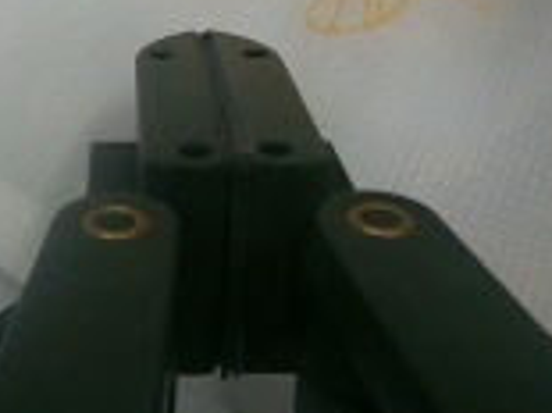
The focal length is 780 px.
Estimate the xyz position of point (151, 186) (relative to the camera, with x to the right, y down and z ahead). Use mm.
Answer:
(-11, -2, 67)

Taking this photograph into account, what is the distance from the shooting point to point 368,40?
12.1 cm

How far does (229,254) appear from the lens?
7.1 cm

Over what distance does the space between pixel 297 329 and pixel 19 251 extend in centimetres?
4.7

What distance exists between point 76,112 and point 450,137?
0.180ft

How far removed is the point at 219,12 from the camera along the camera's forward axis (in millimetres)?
120

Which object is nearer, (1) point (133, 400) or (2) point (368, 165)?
(1) point (133, 400)

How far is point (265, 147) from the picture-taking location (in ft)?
0.226

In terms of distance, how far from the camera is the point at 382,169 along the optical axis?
4.50 inches

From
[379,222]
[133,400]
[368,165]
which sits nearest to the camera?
[133,400]

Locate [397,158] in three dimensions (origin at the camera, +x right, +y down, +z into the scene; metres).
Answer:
(0.017, -0.007, 0.115)

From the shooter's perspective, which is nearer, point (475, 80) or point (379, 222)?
point (379, 222)

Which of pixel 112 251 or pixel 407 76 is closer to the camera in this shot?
pixel 112 251

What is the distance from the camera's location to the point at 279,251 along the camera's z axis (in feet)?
0.234

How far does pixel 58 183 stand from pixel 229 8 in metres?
0.039

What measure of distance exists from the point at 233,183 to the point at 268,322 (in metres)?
0.015

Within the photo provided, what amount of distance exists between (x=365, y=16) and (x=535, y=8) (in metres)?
0.027

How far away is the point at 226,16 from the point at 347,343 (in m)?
0.071

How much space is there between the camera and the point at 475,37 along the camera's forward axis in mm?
123

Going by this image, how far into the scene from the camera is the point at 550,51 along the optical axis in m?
0.124

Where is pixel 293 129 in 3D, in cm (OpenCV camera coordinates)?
(0.1, -0.7, 7.2)

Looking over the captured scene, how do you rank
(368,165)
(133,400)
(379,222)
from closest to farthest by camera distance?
(133,400)
(379,222)
(368,165)

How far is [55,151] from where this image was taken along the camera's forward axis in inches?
4.28
